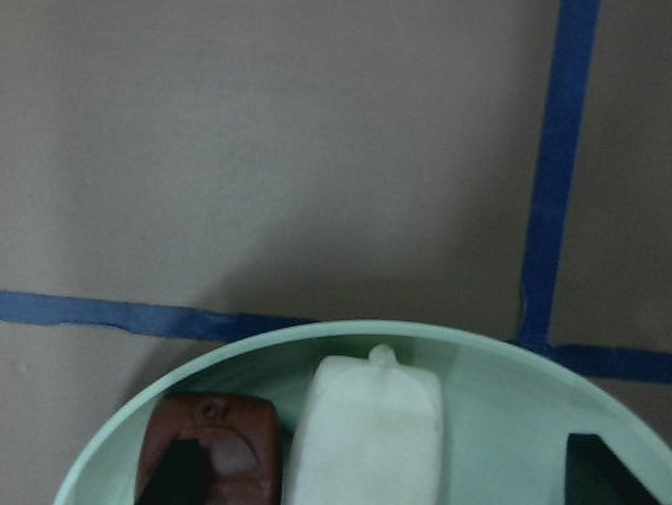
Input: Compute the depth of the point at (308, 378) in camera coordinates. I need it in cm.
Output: 17.3
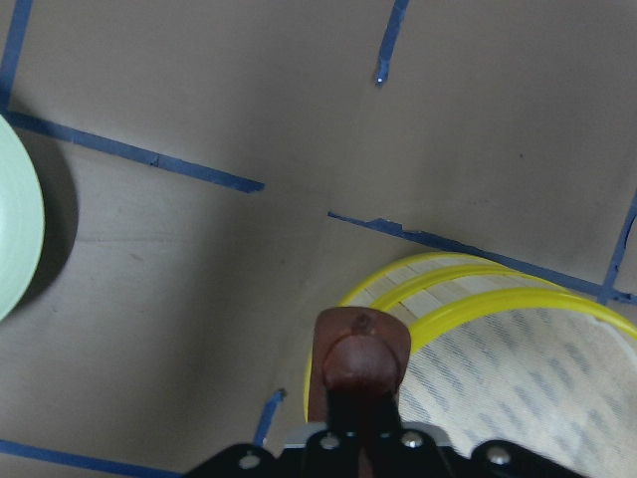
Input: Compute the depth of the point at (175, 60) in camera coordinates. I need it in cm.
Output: 32.2
